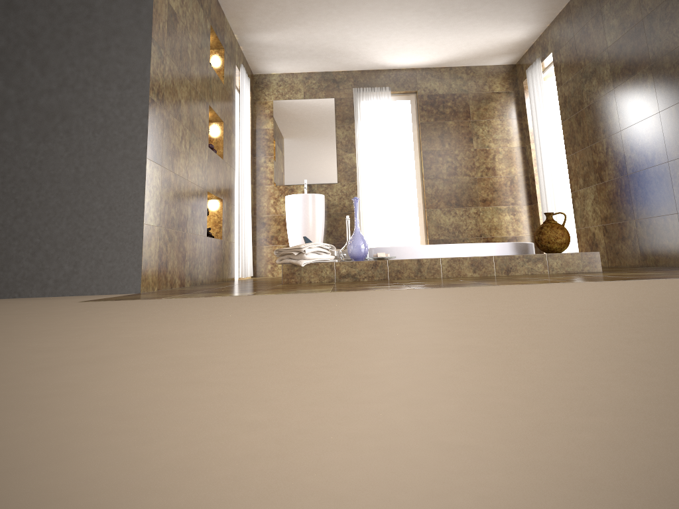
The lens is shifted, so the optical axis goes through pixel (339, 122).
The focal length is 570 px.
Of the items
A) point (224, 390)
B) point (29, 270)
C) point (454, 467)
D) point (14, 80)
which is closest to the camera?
point (454, 467)

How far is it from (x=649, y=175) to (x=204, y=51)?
11.6 ft

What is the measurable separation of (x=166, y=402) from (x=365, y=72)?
6.88 metres

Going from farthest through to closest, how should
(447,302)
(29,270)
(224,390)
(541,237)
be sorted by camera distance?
(541,237), (29,270), (447,302), (224,390)

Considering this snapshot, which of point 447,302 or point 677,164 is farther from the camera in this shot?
point 677,164

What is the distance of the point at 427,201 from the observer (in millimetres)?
6878

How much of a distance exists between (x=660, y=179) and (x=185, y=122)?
133 inches

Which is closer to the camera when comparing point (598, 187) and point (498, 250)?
point (498, 250)

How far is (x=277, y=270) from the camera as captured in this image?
6.70 m

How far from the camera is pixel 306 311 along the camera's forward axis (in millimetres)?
1350

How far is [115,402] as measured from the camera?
0.48 meters

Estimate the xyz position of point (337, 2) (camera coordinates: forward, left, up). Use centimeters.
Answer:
(538, 2, 113)

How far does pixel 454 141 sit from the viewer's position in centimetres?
705

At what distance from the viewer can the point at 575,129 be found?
553cm

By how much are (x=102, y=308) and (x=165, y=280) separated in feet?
5.42

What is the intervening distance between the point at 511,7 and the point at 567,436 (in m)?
5.68

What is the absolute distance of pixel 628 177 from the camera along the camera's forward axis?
4534 mm

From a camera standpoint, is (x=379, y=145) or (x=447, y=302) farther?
(x=379, y=145)

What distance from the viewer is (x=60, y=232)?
3.05m

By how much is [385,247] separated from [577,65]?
2880 millimetres

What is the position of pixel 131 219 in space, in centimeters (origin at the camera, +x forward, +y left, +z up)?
(307, 111, -52)

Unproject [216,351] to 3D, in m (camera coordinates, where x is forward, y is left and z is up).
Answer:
(0.75, 0.16, -0.30)

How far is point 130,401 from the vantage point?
48 centimetres
